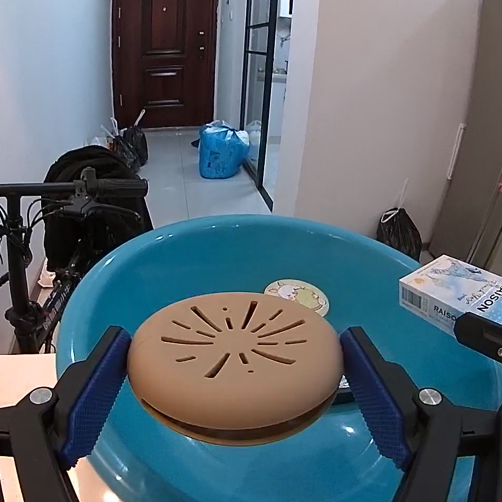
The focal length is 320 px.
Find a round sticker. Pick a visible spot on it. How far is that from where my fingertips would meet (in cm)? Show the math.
Where the fingertips would meet: at (234, 327), depth ≈ 13.1 cm
Round sticker: at (307, 295), depth ≈ 32.6 cm
Forward = object depth - fingertip depth = 32.6 - 13.1 = 19.5 cm
Right of the fingertips ≈ 7.5 cm
Down from the fingertips ≈ 1.9 cm
Distance = sqrt(forward^2 + right^2 + down^2) = sqrt(19.5^2 + 7.5^2 + 1.9^2) = 21.0 cm
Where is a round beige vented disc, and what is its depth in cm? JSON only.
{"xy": [225, 368], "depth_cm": 9.4}
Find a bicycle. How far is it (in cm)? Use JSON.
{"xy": [73, 199], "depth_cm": 47.7}
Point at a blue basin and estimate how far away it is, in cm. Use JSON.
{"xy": [304, 501], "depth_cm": 17.6}
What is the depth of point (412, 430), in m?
0.062
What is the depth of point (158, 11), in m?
2.860
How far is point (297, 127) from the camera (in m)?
1.332
